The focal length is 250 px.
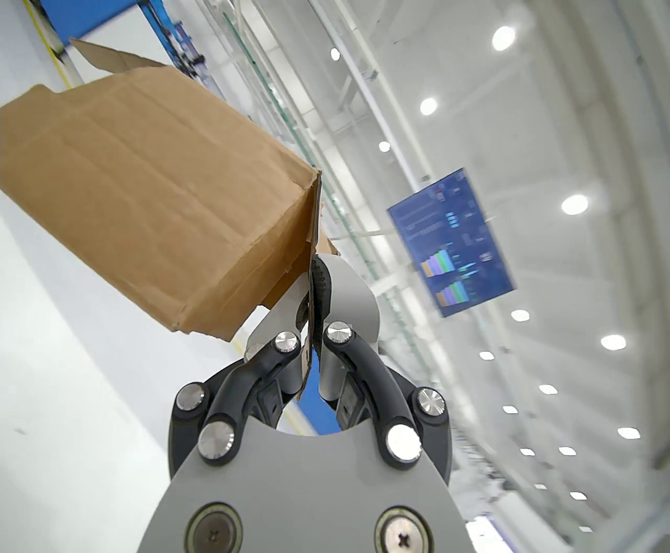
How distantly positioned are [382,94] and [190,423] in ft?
14.33

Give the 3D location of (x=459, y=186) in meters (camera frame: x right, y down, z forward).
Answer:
(1.591, -0.958, 2.891)

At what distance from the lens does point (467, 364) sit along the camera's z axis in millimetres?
4931

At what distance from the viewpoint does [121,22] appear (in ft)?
7.06

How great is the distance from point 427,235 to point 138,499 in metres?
3.22

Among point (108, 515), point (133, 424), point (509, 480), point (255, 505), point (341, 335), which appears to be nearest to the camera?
point (255, 505)

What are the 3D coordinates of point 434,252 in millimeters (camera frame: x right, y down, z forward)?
(1374, -189, 3106)

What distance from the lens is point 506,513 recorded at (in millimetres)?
4210

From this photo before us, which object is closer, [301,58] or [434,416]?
[434,416]

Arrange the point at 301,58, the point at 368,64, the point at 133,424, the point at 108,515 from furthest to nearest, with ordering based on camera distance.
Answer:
the point at 301,58 > the point at 368,64 > the point at 133,424 > the point at 108,515

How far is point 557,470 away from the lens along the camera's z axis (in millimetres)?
4604

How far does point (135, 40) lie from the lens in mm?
2325

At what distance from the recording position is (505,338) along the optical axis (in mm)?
4197

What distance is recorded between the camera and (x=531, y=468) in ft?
15.64

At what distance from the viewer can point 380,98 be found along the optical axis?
3553 millimetres

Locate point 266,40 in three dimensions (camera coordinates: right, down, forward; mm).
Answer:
(-1004, -3977, 4180)

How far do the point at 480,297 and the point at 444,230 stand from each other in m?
1.02

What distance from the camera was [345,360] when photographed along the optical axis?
0.08 meters

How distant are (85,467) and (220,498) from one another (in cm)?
41.6

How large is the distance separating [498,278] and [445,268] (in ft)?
2.24

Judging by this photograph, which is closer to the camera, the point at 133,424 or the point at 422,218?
the point at 133,424

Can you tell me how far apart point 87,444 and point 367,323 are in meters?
0.44
